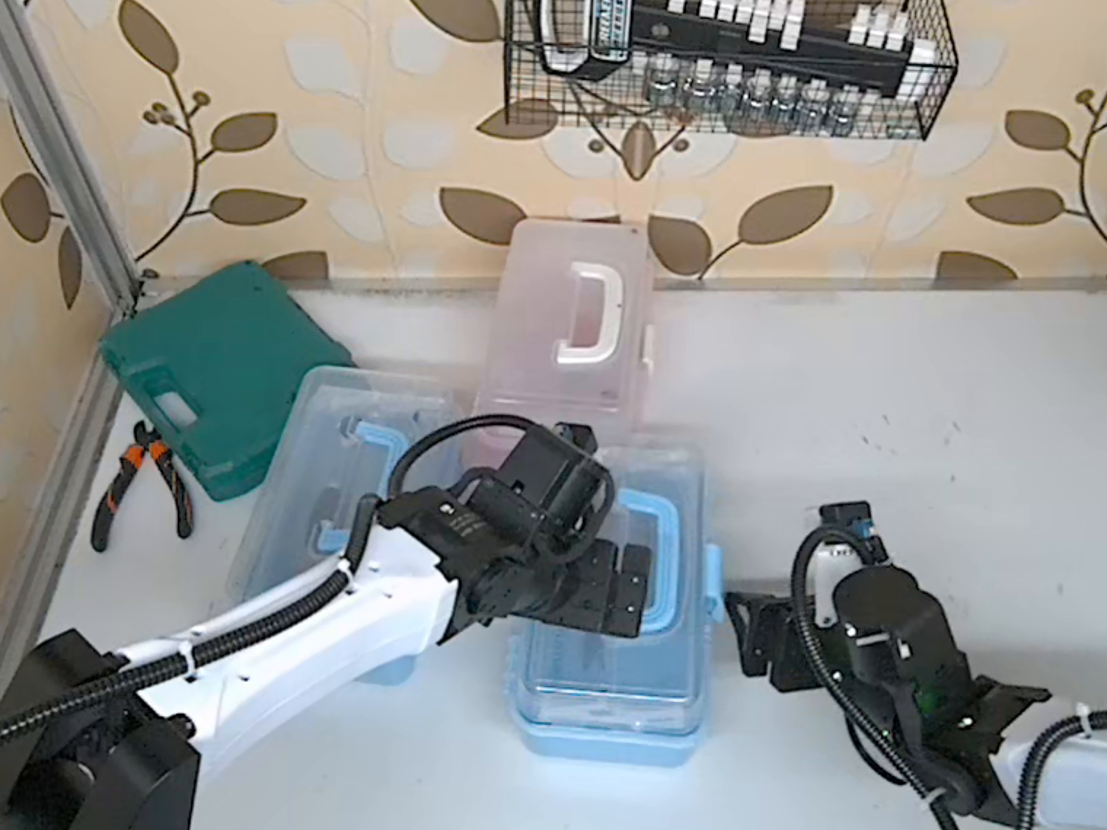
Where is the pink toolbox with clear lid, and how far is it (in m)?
(571, 329), 1.023 m
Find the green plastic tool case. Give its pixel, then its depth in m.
(236, 348), 1.112 m
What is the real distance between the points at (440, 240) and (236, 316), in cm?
23.9
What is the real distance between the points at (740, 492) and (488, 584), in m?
0.538
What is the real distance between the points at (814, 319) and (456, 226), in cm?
41.5
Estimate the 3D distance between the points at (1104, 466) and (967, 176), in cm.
33.0
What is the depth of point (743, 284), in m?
1.247
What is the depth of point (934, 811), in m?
0.652
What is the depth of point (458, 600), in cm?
59.5
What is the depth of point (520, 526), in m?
0.662
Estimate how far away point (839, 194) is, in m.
1.170
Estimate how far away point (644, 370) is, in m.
1.049
